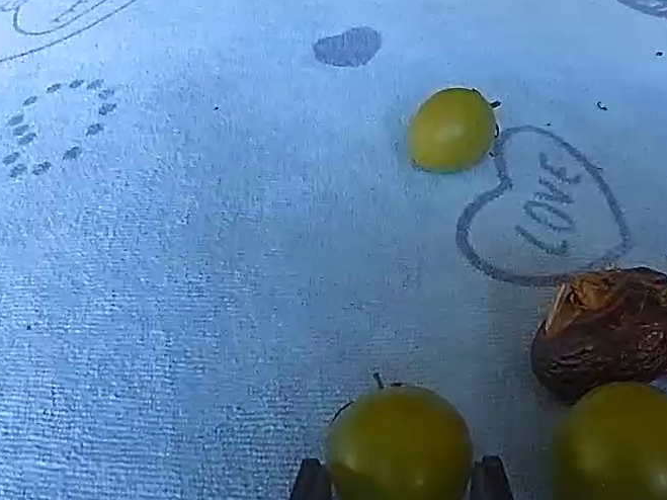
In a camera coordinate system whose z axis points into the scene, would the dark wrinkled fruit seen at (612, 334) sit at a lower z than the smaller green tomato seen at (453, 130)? yes
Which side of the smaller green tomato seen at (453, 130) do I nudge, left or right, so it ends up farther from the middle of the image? left
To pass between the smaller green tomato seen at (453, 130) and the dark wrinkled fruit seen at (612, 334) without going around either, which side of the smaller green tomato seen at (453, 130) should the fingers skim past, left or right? right
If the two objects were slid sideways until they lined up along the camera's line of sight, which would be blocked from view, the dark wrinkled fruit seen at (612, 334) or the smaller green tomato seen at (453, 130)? the smaller green tomato
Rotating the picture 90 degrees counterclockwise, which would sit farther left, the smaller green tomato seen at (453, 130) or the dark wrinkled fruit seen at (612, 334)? the smaller green tomato
